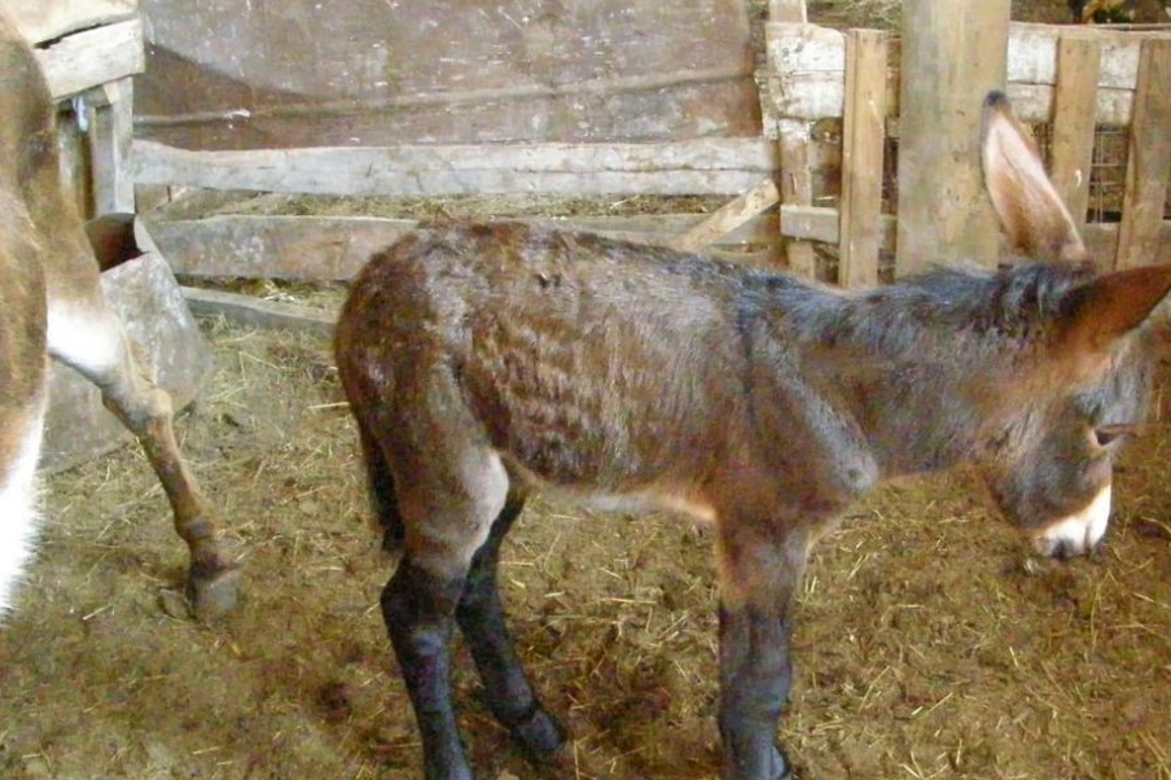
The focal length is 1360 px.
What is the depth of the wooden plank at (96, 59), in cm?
478.1
